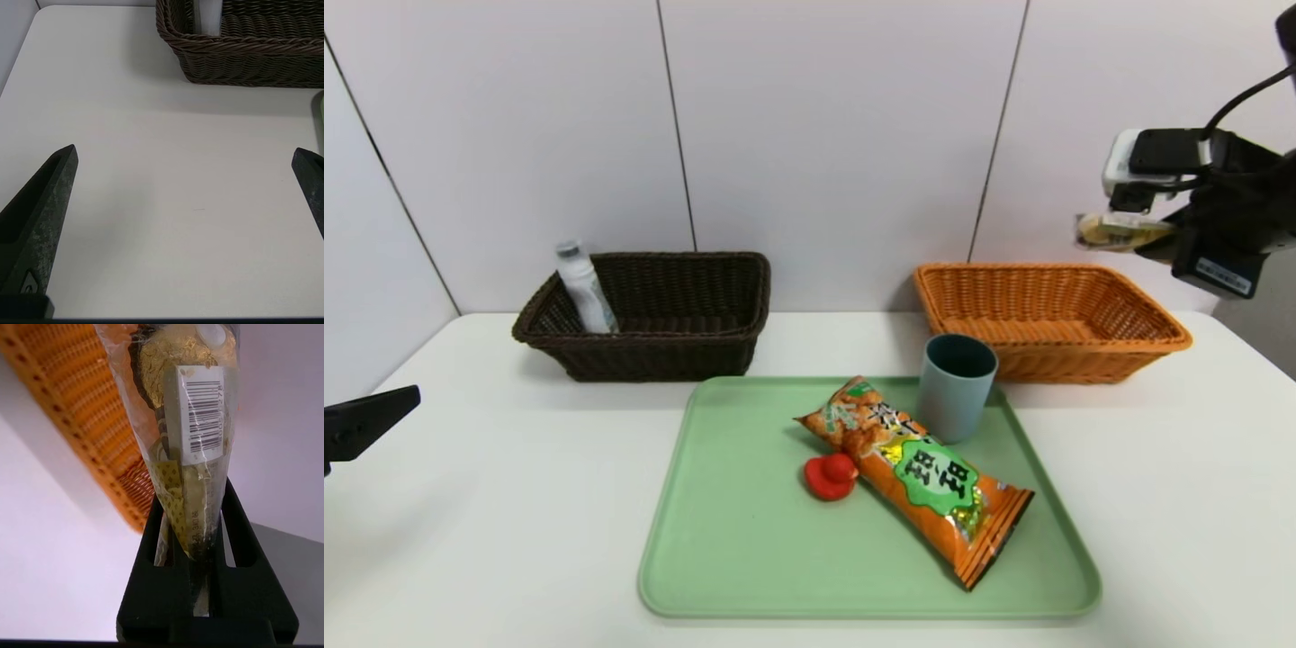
Input: distance camera point (82,482)
In cm, please.
Output: About 33.9 centimetres
Input: How much distance separates the camera from point (81,408), in cm?
Output: About 30.5 centimetres
Input: camera to point (84,602) distance pls
In cm, please.
Output: About 36.8 centimetres
